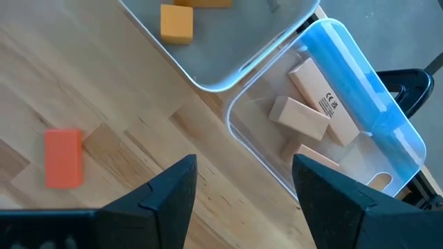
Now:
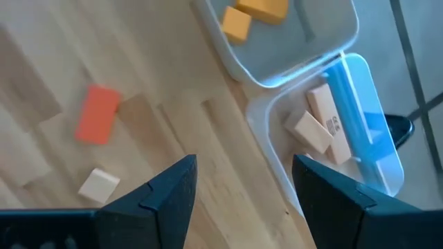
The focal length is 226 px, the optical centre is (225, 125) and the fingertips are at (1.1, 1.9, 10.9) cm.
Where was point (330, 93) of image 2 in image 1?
[316, 67]
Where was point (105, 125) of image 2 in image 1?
[72, 167]
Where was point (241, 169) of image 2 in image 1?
[234, 175]
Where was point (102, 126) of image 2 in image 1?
[70, 169]
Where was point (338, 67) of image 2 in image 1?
[317, 34]
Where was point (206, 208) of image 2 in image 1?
[206, 222]
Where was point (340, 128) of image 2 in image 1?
[338, 104]
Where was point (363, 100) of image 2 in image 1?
[359, 63]
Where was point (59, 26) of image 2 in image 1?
out of view
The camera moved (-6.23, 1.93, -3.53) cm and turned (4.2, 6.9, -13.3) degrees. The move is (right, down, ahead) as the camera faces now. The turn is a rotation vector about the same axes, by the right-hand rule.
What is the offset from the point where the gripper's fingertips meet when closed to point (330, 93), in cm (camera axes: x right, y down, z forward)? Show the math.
Match in image 1: (316, 67)
Lens distortion: small
Corrected for the turn = (316, 67) rotated by (-4.2, -6.9, 13.3) degrees = (293, 104)
Shift in x = 293 - 330 = -37 px
Pixels from centre = 293 - 225 = 68 px
Depth = (focal length * move right - pixels from centre * move ahead) / shift = (226 * (-6.23) - 68 * (-3.53)) / (-37) = (-1407.98 - (-240.04)) / (-37) = -1167.94 / (-37) = 31.6 cm
Right of the camera ~ 14.8 cm
Down from the camera ~ -4.6 cm
From the fingertips = (right, down, depth) - fingertips = (14.8, -4.6, 31.6) - (1.1, 1.9, 10.9) = (13.7, -6.5, 20.7) cm
Between the fingers? no
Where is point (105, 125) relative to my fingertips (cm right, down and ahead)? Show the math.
Match in image 1: (72, 167)
Lens distortion: small
Corrected for the turn = (72, 167) rotated by (-4.2, -6.9, 13.3) degrees = (18, 145)
Shift in x = 18 - 105 = -87 px
Pixels from centre = 18 - 225 = -207 px
Depth = (focal length * move right - pixels from centre * move ahead) / shift = (226 * (-6.23) - (-207) * (-3.53)) / (-87) = (-1407.98 - 730.71) / (-87) = -2138.69 / (-87) = 24.6 cm
Right of the camera = (x - centre x) * depth / focal length = (105 - 225) * 24.6 / 226 = -13.1 cm
Down from the camera = (y - centre y) * depth / focal length = (125 - 125) * 24.6 / 226 = 0.0 cm
From the fingertips = (right, down, depth) - fingertips = (-13.1, 0.0, 24.6) - (1.1, 1.9, 10.9) = (-14.2, -1.9, 13.7) cm
Between the fingers? no
